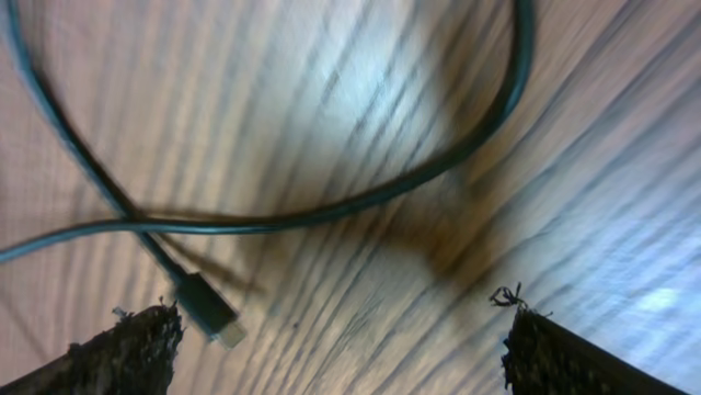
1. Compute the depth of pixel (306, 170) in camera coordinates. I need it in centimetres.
About 10.9 centimetres
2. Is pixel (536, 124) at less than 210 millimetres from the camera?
Yep
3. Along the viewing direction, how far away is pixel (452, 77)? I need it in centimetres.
About 9.1 centimetres
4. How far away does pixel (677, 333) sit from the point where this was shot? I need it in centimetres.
About 9.9 centimetres
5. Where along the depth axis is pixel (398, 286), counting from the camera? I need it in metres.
About 0.115 metres
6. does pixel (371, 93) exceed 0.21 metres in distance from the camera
Nope
